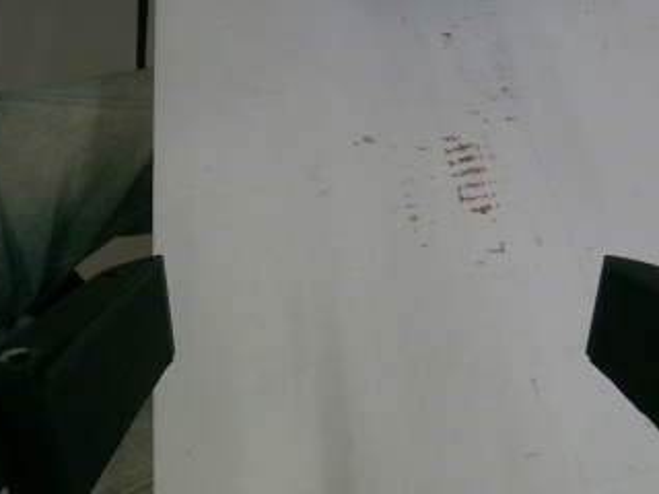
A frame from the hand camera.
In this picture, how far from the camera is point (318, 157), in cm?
roughly 34 centimetres

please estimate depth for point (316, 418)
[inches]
roughly 11 inches

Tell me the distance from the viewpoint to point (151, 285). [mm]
roughly 85 millimetres

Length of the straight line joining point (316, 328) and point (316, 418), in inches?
roughly 2 inches

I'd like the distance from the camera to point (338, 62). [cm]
roughly 38 centimetres

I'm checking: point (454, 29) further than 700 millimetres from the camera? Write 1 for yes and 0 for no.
0

